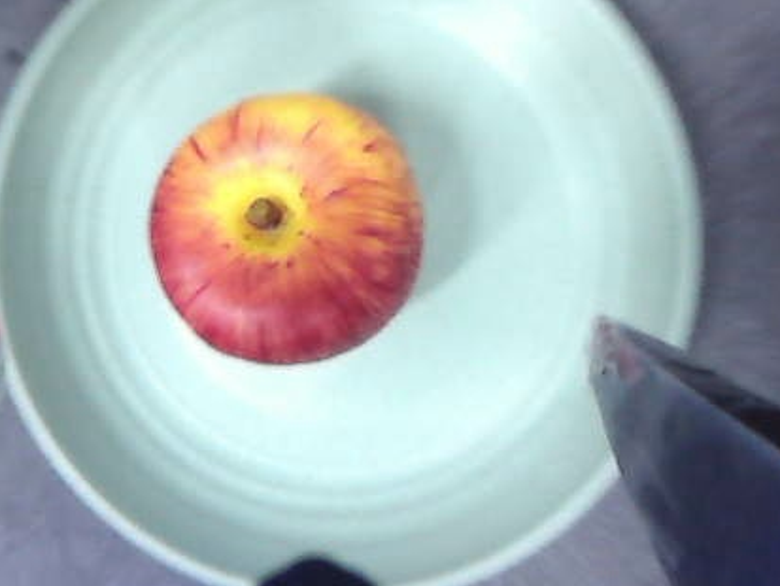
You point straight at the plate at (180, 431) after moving 1.4 inches to the left and 3.7 inches down.
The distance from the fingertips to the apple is 2.5 inches.
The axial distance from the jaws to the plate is 3.9 inches.
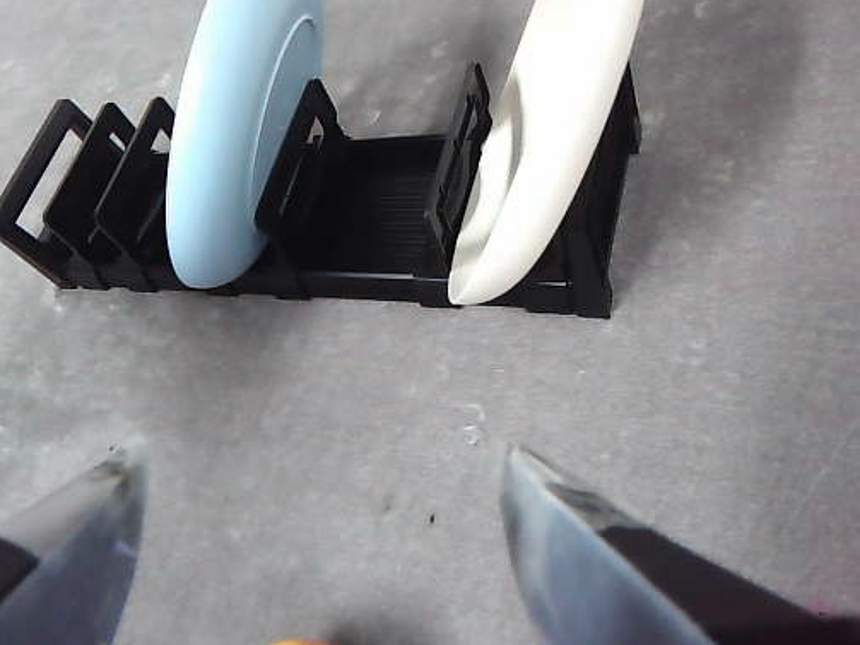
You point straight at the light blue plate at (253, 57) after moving 1.3 inches to the left and 2.2 inches up.
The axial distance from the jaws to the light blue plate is 9.8 inches.
